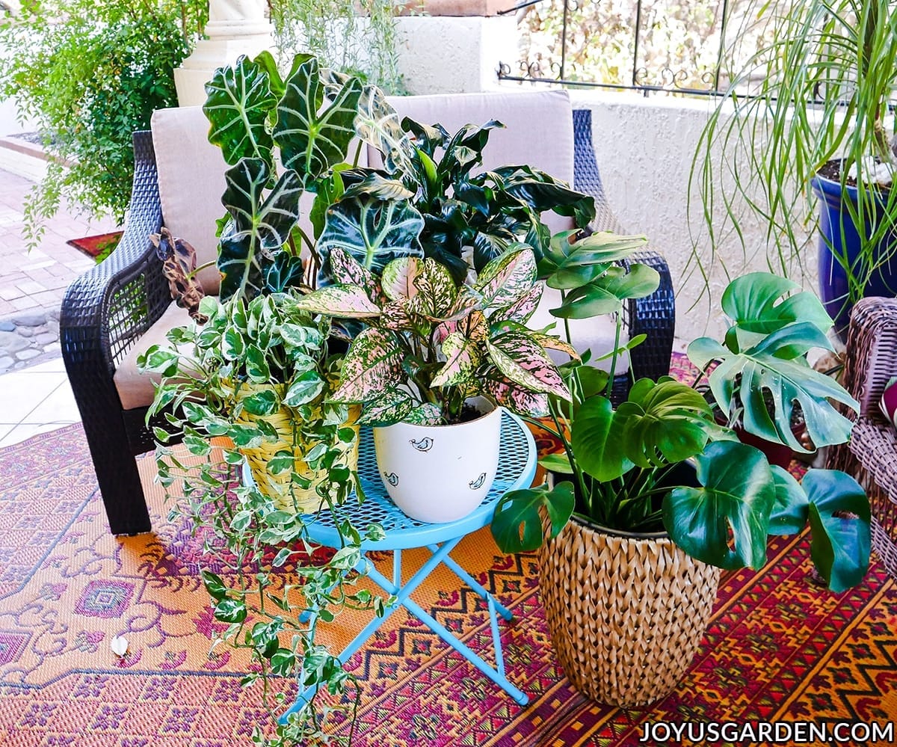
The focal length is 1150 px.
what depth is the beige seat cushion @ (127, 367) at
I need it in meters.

2.33

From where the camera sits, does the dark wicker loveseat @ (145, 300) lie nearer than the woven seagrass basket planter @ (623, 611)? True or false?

false

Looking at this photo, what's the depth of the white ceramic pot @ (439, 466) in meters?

1.71

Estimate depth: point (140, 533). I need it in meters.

2.56

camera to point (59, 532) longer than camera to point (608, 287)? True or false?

true

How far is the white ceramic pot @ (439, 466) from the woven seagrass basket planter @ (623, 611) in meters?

0.42

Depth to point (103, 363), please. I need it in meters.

2.31

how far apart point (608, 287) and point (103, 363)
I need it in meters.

1.06

